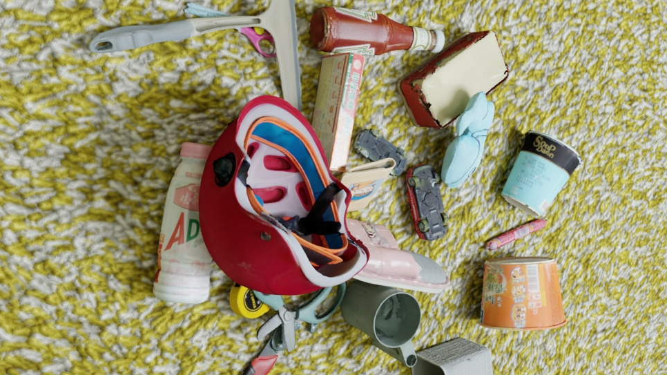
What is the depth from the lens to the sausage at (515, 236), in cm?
113.9
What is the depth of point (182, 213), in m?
0.761
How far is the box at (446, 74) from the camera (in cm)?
96.9
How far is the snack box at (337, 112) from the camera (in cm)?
86.7
